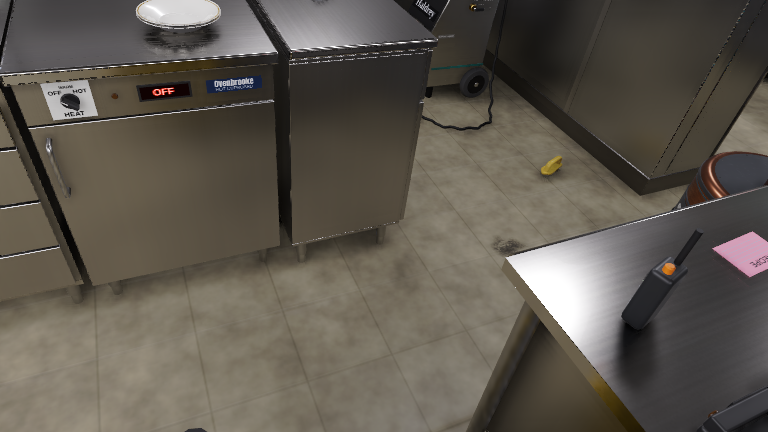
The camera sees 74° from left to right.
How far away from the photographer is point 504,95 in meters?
3.30

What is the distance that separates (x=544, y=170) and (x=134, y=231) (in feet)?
6.34

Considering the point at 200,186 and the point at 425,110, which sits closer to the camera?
the point at 200,186

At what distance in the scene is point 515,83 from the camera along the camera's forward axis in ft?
10.94

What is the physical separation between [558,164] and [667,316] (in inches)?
78.13

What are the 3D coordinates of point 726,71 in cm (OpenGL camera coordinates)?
(149.0, 62.8, -222.0)

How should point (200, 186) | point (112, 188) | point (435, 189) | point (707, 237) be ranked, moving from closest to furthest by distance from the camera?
point (707, 237)
point (112, 188)
point (200, 186)
point (435, 189)

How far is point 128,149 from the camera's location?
1.41 meters

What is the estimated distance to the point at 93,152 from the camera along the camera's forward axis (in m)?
1.37

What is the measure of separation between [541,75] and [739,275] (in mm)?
2429

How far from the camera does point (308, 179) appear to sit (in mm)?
1714

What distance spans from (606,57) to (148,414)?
101.84 inches

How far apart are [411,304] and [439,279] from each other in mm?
180

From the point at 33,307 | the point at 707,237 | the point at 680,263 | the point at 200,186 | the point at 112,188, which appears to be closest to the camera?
the point at 680,263

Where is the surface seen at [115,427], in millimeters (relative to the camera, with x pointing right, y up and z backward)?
(-774, -610, -1472)

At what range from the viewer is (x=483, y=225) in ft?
7.59

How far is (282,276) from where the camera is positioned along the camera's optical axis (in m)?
1.96

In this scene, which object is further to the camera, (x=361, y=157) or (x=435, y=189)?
(x=435, y=189)

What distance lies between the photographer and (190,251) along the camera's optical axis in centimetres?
173.2

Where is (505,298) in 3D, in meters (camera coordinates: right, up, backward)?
(0.476, -0.323, -1.999)

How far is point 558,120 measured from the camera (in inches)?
119.76

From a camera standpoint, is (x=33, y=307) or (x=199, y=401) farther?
(x=33, y=307)

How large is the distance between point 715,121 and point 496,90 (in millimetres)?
1287
